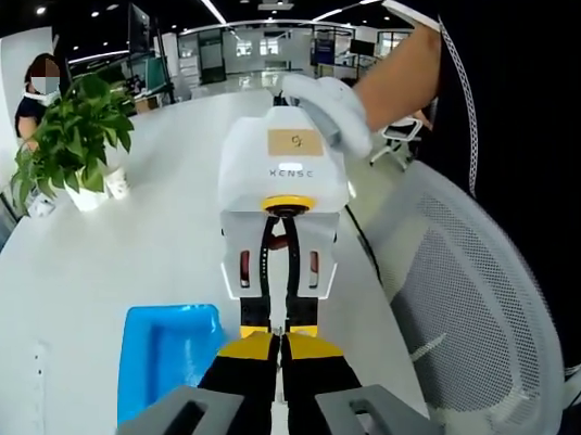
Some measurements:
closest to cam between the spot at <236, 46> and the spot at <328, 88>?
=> The closer one is the spot at <328, 88>.
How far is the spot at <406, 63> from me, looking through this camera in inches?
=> Approximately 8.0 inches.
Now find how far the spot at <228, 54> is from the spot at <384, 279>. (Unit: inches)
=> Approximately 236.2 inches.
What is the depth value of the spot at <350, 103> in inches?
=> 4.1 inches or so.
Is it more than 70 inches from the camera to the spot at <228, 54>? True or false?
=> True.
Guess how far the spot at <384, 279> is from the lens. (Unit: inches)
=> Around 13.4 inches.
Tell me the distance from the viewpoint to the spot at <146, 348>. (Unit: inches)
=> Maybe 8.4 inches.
